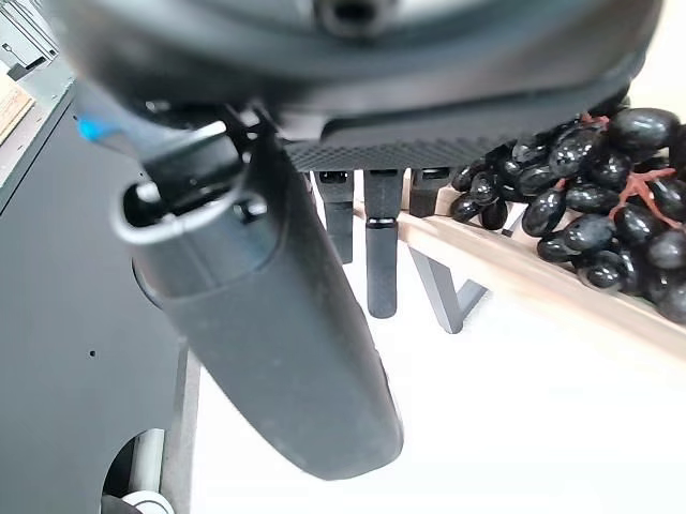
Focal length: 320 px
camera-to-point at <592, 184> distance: 18.4 cm.
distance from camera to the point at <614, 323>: 13.0 cm.
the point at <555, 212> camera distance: 19.9 cm.
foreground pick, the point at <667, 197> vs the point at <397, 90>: The point at <397, 90>.
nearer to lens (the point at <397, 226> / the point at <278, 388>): The point at <278, 388>.
